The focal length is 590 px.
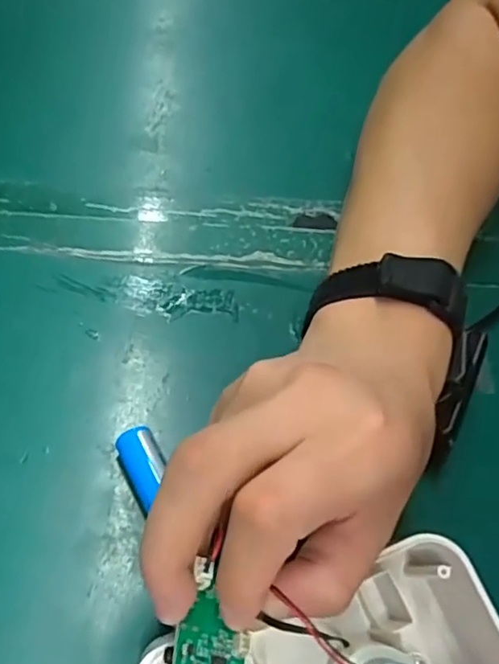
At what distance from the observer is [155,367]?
0.308 metres

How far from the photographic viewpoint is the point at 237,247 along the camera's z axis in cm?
35.9

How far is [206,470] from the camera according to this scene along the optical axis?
16.7 cm

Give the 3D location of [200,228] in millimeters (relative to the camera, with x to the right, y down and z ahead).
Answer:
(-32, -61, 364)

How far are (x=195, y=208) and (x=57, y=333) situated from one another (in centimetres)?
12.0

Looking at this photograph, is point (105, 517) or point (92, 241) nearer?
point (105, 517)

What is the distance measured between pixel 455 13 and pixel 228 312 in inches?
7.85

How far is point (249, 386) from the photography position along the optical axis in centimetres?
20.1

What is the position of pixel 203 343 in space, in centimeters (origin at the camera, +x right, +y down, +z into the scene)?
(-2.7, 0.8, 32.4)

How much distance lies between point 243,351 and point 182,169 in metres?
0.138

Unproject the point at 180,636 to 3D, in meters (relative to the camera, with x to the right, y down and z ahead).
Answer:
(-0.021, 0.093, 0.170)

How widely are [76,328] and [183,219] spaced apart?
10.0cm

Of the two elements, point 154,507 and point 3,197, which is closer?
point 154,507

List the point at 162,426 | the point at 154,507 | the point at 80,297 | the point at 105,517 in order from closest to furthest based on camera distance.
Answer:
the point at 154,507, the point at 105,517, the point at 162,426, the point at 80,297

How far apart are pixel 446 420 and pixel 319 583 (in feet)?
0.402

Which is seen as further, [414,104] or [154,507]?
[414,104]

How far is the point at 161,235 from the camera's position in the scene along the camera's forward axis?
0.354 m

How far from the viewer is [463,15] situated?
0.348 m

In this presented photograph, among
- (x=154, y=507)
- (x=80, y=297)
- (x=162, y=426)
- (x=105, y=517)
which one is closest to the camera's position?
(x=154, y=507)

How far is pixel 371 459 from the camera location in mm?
177

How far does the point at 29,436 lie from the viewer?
27.7 cm

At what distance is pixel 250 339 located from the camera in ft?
1.079
